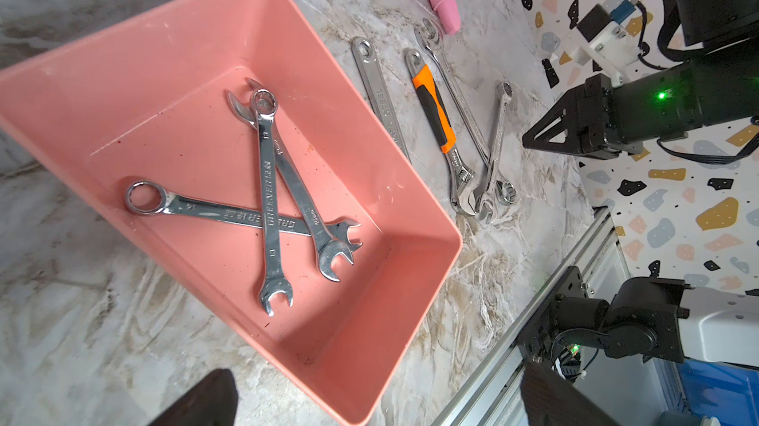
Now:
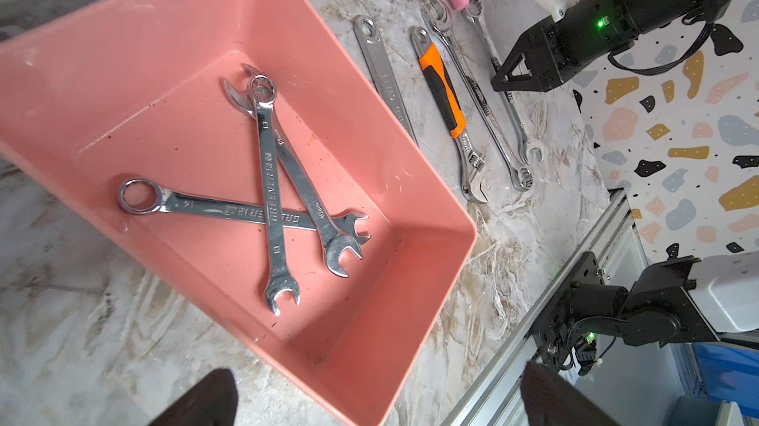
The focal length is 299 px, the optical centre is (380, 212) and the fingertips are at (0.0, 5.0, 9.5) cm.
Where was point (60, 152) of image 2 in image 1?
[74, 154]
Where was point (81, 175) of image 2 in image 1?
[92, 176]
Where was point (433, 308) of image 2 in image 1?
[419, 311]
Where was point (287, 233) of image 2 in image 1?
[282, 238]
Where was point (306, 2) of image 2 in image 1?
[309, 27]
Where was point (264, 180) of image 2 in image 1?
[262, 187]
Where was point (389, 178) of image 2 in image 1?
[381, 189]
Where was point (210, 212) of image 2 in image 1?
[209, 216]
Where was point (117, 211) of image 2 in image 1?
[124, 211]
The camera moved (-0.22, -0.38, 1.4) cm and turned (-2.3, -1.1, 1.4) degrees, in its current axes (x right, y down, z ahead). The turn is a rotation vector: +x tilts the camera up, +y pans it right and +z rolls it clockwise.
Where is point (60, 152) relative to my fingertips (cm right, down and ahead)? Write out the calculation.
In image 1: (74, 154)
Lens distortion: small
Without the rotation = (74, 154) rotated by (2.3, 1.1, -1.4) degrees = (82, 150)
Parallax in x = 82 - 60 = 22 px
Pixels from centre = 82 - 380 = -298 px
Depth = (focal length × move right - pixels from centre × move ahead) / parallax = (299 × (-0.22) - (-298) × 1.4) / 22 = (-65.78 - (-417.2)) / 22 = 351.42 / 22 = 16.0 cm
Right of the camera = (x - centre x) × depth / focal length = (60 - 380) × 16.0 / 299 = -17.1 cm
Down from the camera = (y - centre y) × depth / focal length = (152 - 212) × 16.0 / 299 = -3.2 cm
Offset = (right, down, depth) - fingertips = (-17.1, -3.2, 16.0) - (0.0, 5.0, 9.5) = (-17.1, -8.2, 6.5) cm
Is that point where the fingertips would close? no
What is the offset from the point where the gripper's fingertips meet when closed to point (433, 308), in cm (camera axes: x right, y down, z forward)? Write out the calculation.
In image 1: (419, 311)
Lens distortion: small
Without the rotation = (419, 311) rotated by (2.3, 1.1, -1.4) degrees = (427, 297)
Parallax in y = 297 - 308 = -11 px
Pixels from centre = 297 - 212 = 85 px
Depth = (focal length × move down - pixels from centre × move ahead) / parallax = (299 × (-0.38) - 85 × 1.4) / (-11) = (-113.62 - 119) / (-11) = -232.62 / (-11) = 21.1 cm
Right of the camera ≈ 3.8 cm
Down from the camera ≈ 6.4 cm
Offset = (right, down, depth) - fingertips = (3.8, 6.4, 21.1) - (0.0, 5.0, 9.5) = (3.8, 1.4, 11.6) cm
Is that point where the fingertips would close? no
